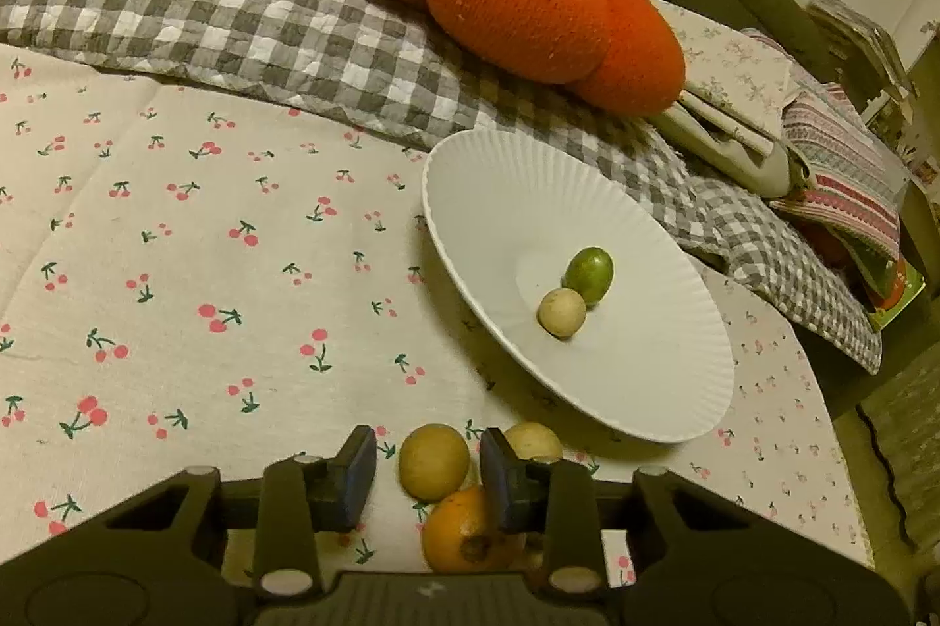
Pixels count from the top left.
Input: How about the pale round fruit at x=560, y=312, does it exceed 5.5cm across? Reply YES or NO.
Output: NO.
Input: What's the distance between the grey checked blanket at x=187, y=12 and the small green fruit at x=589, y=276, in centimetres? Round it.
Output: 28
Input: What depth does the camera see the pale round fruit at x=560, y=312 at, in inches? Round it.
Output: 9
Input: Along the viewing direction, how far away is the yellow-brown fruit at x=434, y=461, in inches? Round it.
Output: 6
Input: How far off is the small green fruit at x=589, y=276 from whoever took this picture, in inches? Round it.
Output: 10
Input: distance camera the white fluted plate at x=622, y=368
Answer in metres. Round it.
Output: 0.25
